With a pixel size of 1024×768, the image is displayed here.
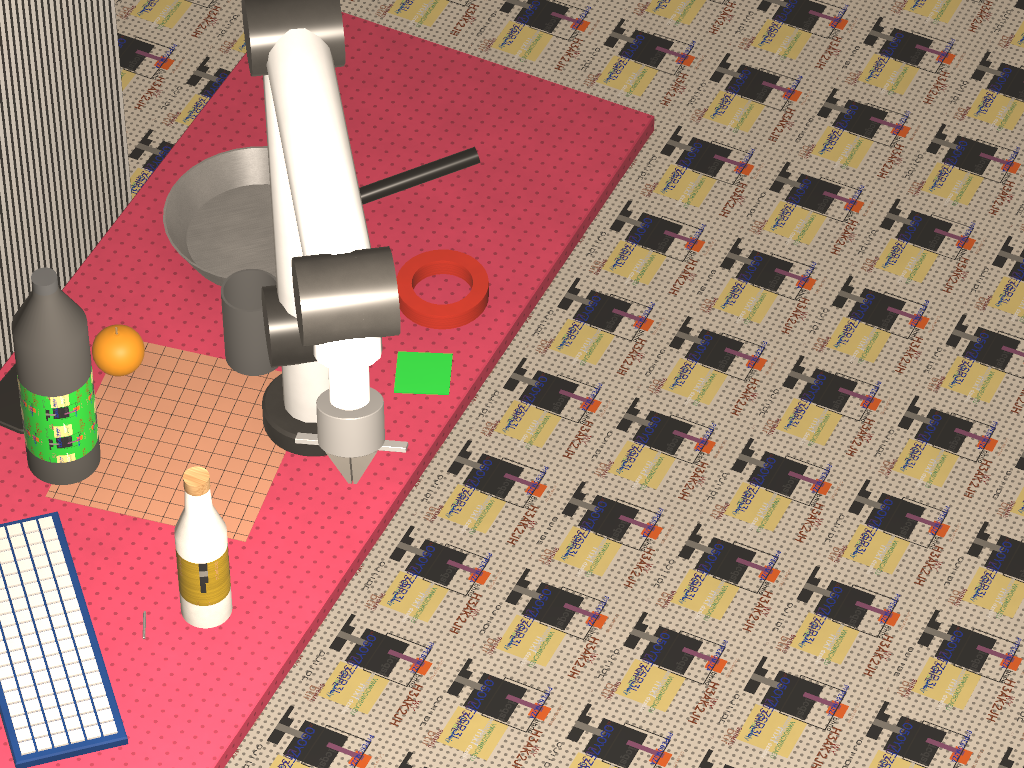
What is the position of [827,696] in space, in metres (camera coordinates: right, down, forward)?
(0.433, 0.429, 6.224)

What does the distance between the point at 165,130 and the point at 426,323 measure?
1507 mm

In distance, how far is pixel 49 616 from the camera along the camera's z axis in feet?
17.23

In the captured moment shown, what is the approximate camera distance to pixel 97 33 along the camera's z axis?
20.261 ft

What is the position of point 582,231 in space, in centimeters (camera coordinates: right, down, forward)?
(8.9, -19.3, 572.5)

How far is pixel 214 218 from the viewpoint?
18.734ft

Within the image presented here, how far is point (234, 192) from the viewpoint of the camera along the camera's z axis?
574.2 cm

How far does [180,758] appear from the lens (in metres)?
5.13

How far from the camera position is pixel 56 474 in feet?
17.70

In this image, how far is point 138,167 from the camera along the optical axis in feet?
22.75

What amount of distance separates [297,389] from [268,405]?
7.0 centimetres

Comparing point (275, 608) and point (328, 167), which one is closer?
point (328, 167)

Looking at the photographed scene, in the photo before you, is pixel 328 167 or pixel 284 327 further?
pixel 284 327

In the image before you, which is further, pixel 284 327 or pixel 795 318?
pixel 795 318

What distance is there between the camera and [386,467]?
542.8 centimetres

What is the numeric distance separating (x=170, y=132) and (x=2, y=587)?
1.82 meters

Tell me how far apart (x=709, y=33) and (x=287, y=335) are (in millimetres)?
1984

